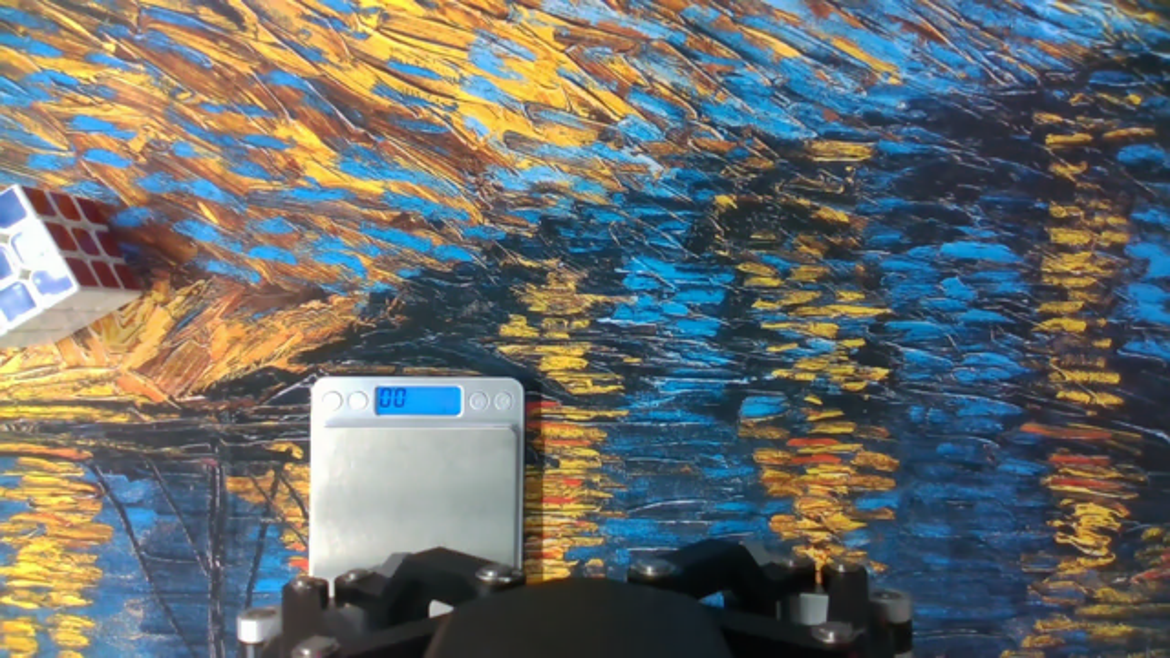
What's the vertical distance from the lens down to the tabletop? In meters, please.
0.424

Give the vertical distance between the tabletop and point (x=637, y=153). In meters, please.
0.000

